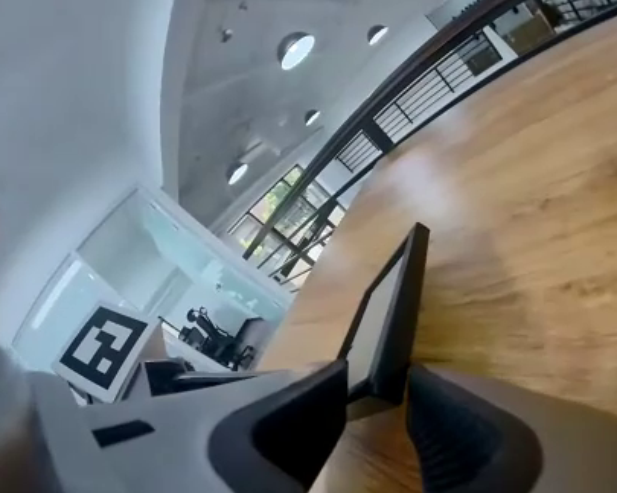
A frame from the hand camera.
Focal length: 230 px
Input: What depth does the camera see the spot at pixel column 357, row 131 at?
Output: Roughly 98 cm
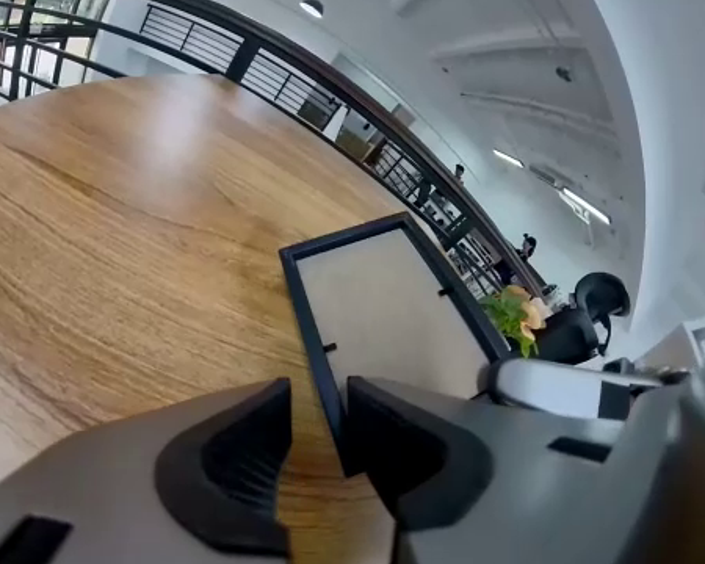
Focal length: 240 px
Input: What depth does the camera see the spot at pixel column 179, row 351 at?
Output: Roughly 11 cm
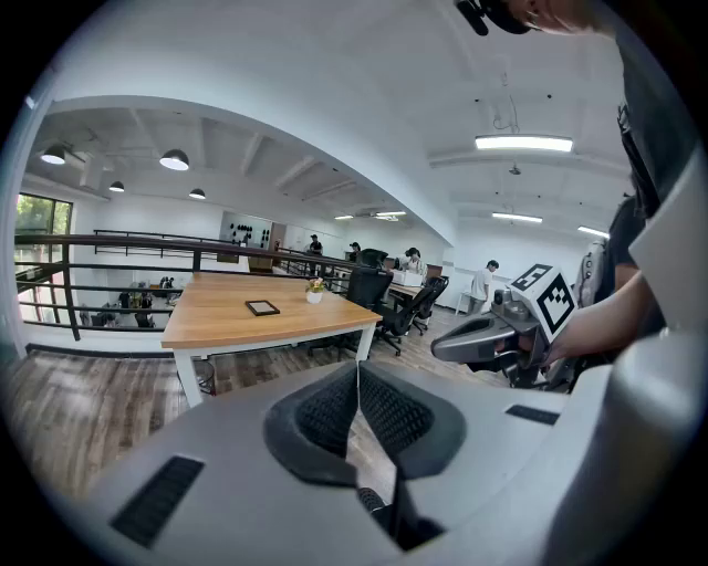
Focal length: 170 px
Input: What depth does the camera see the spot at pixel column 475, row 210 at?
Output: Roughly 424 cm
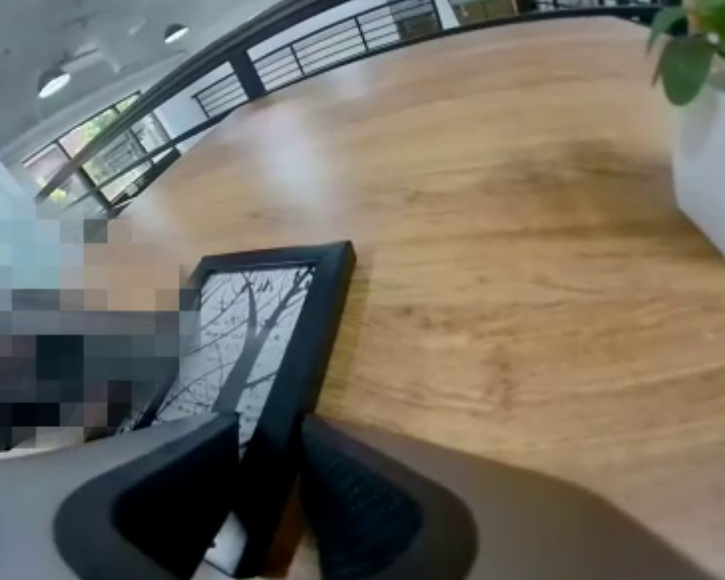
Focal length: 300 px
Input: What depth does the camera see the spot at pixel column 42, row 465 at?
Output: Roughly 4 cm
